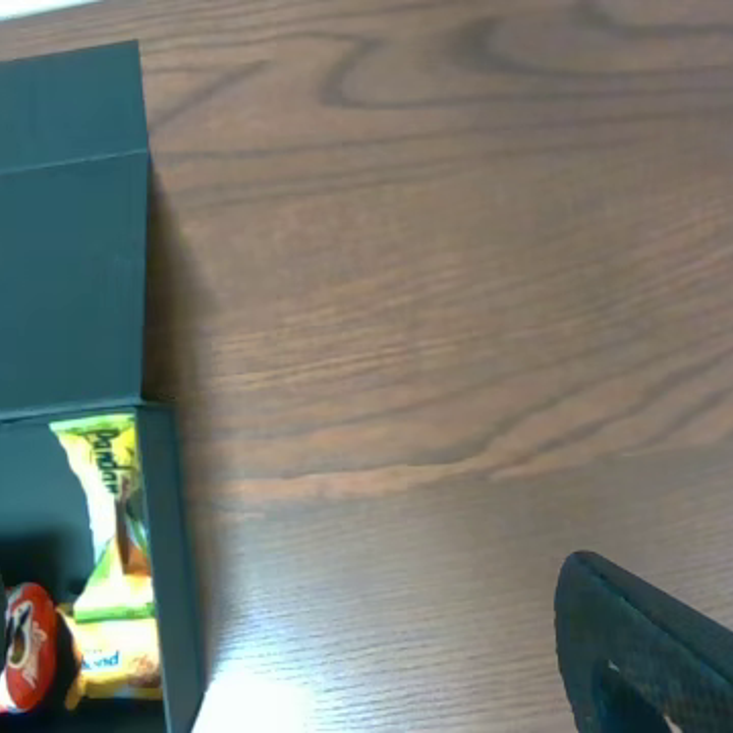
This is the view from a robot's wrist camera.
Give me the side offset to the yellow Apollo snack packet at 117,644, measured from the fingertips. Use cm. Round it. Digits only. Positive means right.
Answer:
-9
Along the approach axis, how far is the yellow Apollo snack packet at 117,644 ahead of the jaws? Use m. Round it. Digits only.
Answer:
0.20
